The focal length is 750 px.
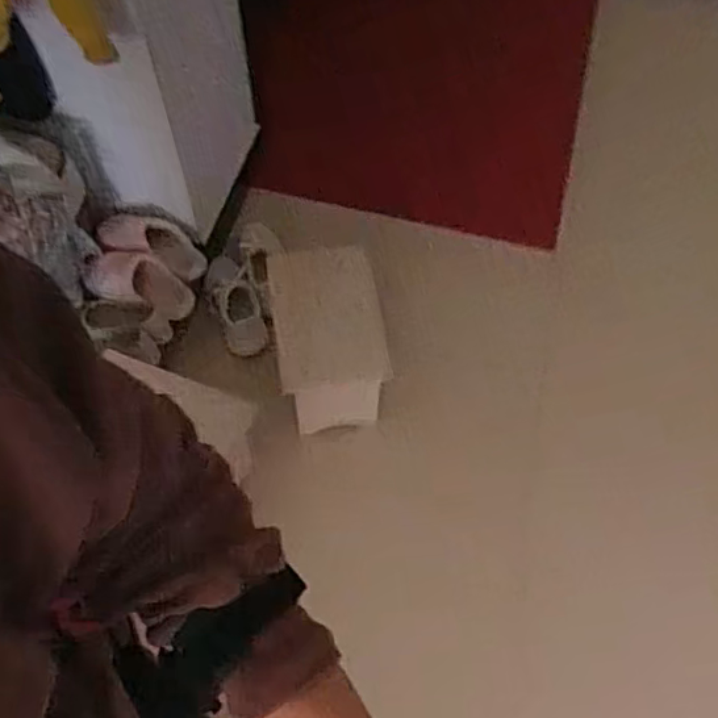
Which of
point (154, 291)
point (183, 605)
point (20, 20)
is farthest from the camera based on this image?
point (154, 291)

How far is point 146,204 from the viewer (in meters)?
1.661

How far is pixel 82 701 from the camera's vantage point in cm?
42.7

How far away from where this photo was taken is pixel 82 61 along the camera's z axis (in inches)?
49.19

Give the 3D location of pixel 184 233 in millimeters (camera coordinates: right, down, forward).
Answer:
(-376, -271, 1619)

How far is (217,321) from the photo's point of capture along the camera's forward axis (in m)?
1.618

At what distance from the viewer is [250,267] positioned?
5.511 ft

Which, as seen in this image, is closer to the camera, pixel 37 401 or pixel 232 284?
pixel 37 401

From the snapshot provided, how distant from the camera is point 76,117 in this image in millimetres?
1471

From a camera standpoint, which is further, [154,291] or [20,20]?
[154,291]

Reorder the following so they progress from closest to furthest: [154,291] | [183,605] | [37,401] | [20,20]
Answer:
[37,401], [183,605], [20,20], [154,291]

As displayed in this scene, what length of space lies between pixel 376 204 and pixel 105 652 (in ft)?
4.855

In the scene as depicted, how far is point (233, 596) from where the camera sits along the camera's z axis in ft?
1.304

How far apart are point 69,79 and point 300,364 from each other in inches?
27.82

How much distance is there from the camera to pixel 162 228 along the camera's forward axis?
1.632 metres

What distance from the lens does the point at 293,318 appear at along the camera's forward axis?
1641 millimetres

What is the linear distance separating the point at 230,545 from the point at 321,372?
1.220m

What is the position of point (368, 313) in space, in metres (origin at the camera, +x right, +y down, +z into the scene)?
(0.021, -0.098, 1.621)

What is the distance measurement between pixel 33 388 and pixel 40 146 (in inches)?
52.42

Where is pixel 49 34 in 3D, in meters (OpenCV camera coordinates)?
(-0.514, -0.538, 1.245)

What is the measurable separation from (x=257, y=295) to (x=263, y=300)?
0.018 meters

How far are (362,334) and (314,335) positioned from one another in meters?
0.105

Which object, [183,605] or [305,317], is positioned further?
[305,317]
